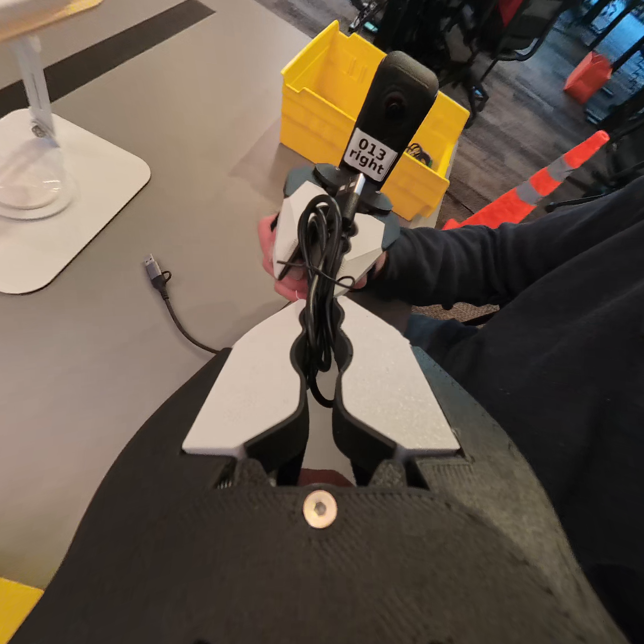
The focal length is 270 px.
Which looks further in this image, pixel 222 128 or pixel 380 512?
pixel 222 128

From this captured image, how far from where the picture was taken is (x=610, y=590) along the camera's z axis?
0.200 m

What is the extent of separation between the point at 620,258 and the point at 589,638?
0.372 m

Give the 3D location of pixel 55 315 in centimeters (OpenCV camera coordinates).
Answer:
(-27.6, -0.7, 28.0)

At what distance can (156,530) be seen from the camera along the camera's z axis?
0.047m

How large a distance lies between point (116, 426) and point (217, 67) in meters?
0.590

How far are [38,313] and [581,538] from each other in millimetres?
531

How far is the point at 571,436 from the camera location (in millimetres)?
238

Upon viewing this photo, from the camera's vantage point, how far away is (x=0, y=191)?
292mm

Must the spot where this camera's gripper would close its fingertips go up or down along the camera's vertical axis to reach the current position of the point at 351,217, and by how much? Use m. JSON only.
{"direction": "up", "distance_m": 0.043}

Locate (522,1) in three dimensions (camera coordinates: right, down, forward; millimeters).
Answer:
(1132, -1810, 1526)

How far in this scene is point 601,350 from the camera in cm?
25.1

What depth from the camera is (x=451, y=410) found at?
0.072 m

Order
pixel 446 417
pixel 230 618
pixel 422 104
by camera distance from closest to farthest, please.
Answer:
pixel 230 618 → pixel 446 417 → pixel 422 104

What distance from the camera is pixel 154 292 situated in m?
0.317

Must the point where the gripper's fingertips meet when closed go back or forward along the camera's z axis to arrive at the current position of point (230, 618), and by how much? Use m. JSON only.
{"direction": "back", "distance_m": 0.105}

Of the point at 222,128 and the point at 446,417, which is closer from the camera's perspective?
the point at 446,417

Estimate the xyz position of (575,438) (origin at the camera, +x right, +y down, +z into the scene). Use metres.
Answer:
(0.221, 0.102, 0.235)

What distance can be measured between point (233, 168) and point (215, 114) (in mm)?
112

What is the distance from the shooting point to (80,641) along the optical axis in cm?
3.6

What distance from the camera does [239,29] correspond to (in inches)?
20.93

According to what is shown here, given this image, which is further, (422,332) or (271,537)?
(422,332)

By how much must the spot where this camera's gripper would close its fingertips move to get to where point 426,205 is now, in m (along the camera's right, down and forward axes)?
(0.173, -0.184, 0.305)

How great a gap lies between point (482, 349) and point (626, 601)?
225mm

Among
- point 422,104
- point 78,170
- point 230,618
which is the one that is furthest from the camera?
point 78,170

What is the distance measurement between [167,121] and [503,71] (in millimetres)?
3834

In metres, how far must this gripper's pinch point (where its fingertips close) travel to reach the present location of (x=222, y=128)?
0.448
